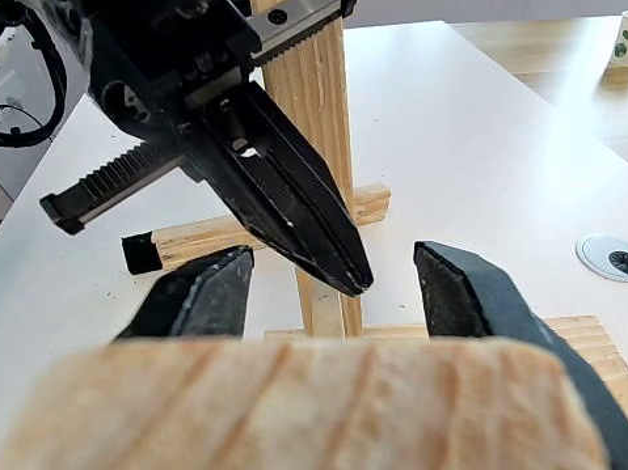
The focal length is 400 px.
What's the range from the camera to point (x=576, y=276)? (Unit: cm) Around 31.9cm.
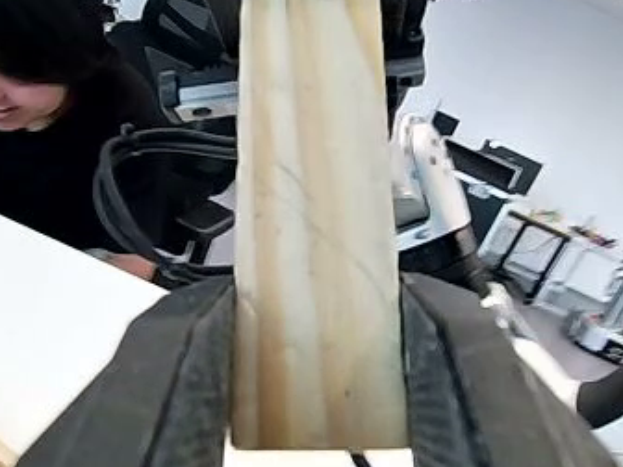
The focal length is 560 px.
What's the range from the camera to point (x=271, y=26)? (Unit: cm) Around 10.8cm.
